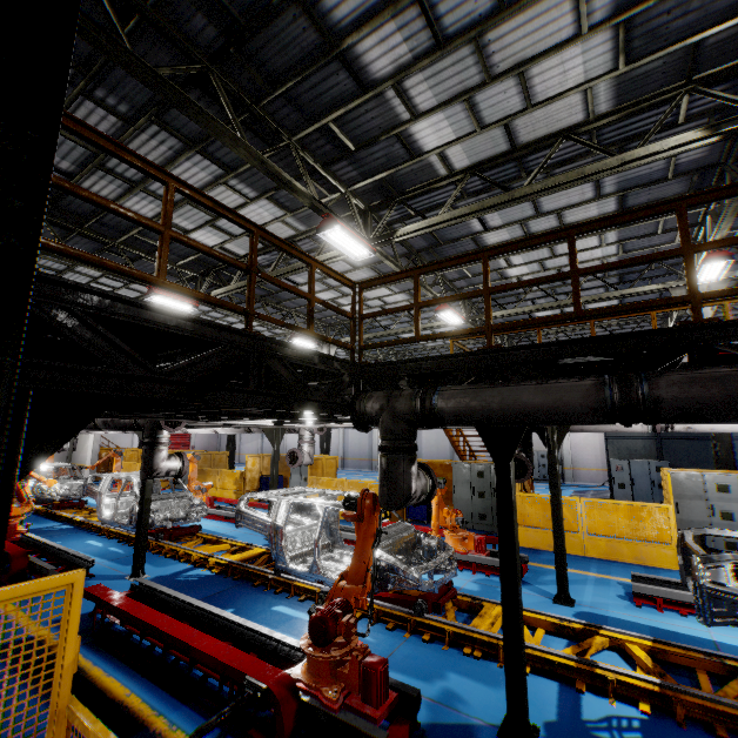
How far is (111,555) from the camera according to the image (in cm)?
993

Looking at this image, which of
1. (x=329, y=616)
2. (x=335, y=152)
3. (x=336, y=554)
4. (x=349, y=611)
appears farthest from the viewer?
(x=336, y=554)

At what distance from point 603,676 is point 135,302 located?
678cm

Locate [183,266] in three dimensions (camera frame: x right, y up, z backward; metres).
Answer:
(-6.70, 3.72, -13.66)

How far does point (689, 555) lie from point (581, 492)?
1792cm

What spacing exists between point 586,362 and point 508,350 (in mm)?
1782

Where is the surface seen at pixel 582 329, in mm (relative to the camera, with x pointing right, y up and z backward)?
(12063, 2224, -21242)

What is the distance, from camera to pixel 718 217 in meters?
8.78

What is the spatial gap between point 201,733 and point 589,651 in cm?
509

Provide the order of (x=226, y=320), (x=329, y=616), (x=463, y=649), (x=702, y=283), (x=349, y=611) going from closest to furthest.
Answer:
(x=329, y=616), (x=349, y=611), (x=463, y=649), (x=702, y=283), (x=226, y=320)

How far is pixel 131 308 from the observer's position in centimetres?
305

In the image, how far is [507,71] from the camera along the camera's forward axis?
20.7ft

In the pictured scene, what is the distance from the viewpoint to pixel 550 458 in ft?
24.9

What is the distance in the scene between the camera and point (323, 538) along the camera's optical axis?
9009 mm

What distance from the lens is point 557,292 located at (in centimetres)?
1586

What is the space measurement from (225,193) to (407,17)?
5.88 meters

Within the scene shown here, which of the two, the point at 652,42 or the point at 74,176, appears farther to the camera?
the point at 74,176

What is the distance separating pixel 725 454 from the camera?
35.8ft

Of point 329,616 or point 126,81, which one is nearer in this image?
point 329,616

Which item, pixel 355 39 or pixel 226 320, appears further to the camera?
pixel 226 320

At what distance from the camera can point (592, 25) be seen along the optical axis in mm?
5643

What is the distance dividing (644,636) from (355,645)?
4411 millimetres

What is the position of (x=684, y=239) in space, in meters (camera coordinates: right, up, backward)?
(3.17, 1.30, -3.78)
